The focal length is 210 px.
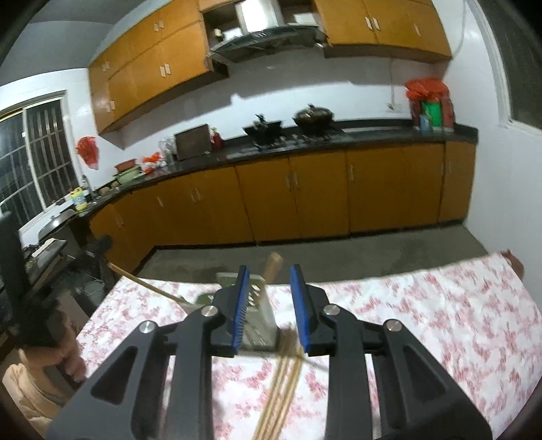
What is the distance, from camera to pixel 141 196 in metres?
1.703

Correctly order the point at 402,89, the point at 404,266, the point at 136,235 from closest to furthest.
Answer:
1. the point at 404,266
2. the point at 402,89
3. the point at 136,235

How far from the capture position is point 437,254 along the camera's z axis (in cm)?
113.6

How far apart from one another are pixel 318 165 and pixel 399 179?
60.4 cm

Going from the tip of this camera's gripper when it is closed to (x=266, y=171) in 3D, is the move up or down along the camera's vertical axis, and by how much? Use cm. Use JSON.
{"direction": "up", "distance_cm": 37.5}

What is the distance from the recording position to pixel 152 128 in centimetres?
193.5

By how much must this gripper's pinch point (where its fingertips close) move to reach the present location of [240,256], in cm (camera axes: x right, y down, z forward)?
(-24.0, 25.7, 156.3)

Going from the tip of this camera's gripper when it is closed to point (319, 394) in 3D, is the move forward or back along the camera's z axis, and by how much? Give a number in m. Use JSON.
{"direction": "forward", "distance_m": 0.101}

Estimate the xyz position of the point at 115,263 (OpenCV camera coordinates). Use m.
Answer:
(-1.362, 0.381, 1.446)

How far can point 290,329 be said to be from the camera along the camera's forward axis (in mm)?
357

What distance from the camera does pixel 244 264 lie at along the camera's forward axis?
1592mm

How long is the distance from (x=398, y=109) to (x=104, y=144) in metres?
3.199

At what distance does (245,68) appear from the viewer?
59.98 inches

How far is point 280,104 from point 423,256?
1701 mm

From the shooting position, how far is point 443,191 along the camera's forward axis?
3.888ft

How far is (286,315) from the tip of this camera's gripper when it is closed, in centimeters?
30.2

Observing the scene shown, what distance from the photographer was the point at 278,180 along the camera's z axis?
1.421 meters

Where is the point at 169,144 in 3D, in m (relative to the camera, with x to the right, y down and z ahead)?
(-1.050, -0.803, 1.893)

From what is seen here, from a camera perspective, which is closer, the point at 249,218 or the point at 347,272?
the point at 347,272

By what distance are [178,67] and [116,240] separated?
5.219 feet

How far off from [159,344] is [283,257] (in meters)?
1.525

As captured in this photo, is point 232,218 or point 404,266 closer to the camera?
point 404,266

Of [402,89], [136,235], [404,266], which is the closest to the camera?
[404,266]

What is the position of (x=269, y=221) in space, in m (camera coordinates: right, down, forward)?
(-0.004, 0.003, 1.595)

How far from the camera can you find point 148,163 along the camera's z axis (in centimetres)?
200.5

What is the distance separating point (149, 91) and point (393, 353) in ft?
6.989
